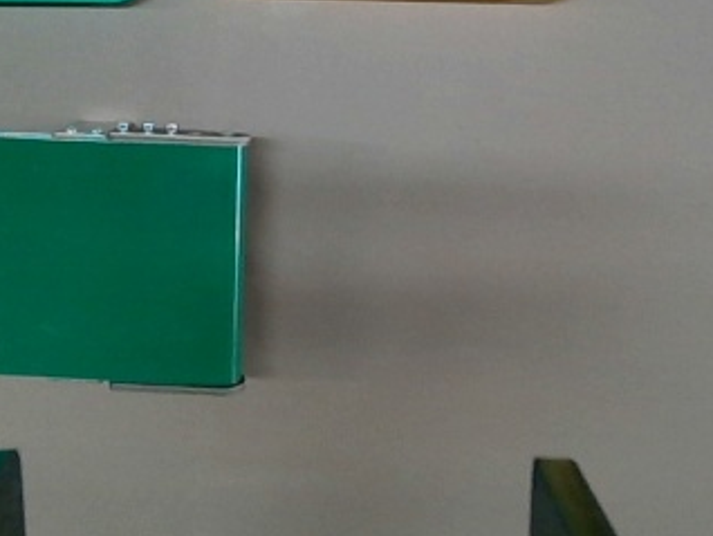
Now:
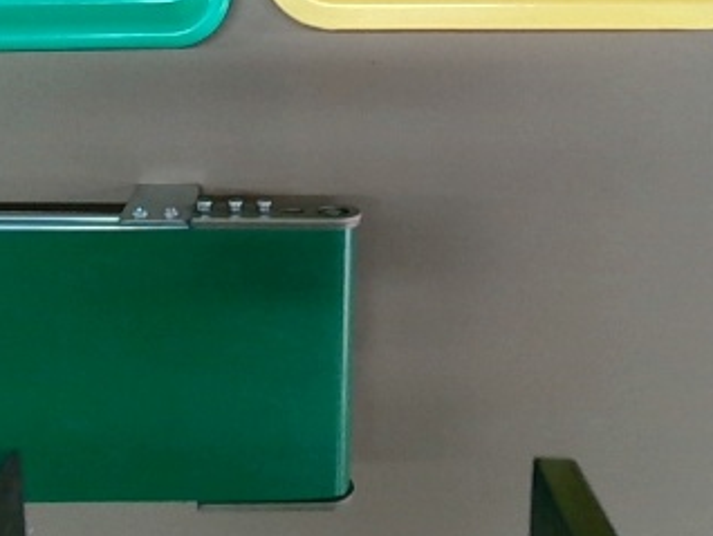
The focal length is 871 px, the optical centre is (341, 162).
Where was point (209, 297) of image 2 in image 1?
[124, 200]
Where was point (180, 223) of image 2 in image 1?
[102, 137]
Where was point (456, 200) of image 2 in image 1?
[346, 143]
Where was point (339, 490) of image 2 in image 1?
[233, 378]
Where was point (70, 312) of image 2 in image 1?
[11, 208]
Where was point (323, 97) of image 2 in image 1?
[235, 51]
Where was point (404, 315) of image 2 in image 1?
[303, 242]
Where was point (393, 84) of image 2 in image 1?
[293, 41]
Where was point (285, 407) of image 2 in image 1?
[185, 300]
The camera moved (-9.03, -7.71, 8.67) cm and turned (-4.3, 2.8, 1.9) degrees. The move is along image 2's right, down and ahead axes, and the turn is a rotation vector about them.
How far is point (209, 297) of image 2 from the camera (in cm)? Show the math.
Match in image 1: (124, 200)
Lens distortion: small
Corrected for the turn = (124, 200) rotated by (4.3, -2.8, -1.9) degrees = (79, 143)
Shift in y = 143 - 297 = -154 px
Pixels from centre = 143 - 162 = -19 px
Depth = (focal length * move down - pixels from centre * move ahead) / shift = (871 * (-7.71) - (-19) * 8.67) / (-154) = (-6715.41 - (-164.73)) / (-154) = -6550.68 / (-154) = 42.5 cm
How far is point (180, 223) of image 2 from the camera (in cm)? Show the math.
Match in image 1: (102, 137)
Lens distortion: small
Corrected for the turn = (102, 137) rotated by (4.3, -2.8, -1.9) degrees = (53, 79)
Shift in y = 79 - 223 = -144 px
Pixels from centre = 79 - 162 = -83 px
Depth = (focal length * move down - pixels from centre * move ahead) / shift = (871 * (-7.71) - (-83) * 8.67) / (-144) = (-6715.41 - (-719.61)) / (-144) = -5995.8 / (-144) = 41.6 cm
